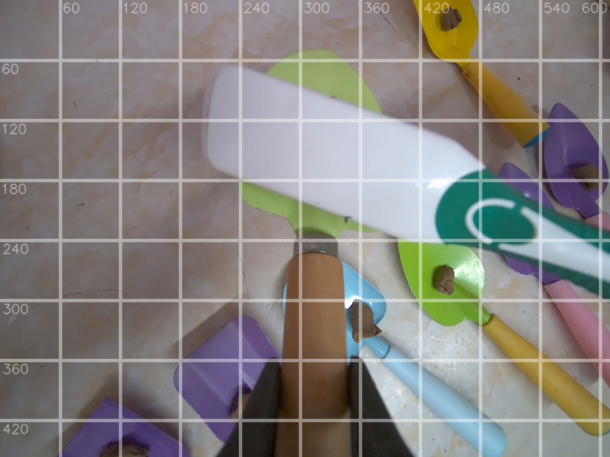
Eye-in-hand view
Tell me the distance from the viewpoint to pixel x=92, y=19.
0.270 meters

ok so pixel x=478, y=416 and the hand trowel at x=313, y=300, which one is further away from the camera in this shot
Pixel x=478, y=416

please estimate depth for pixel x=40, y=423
0.209 meters

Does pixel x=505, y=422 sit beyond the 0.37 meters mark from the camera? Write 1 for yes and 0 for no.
0

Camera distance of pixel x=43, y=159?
0.243 meters

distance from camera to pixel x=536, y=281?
0.244 meters

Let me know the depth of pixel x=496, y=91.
0.255 meters

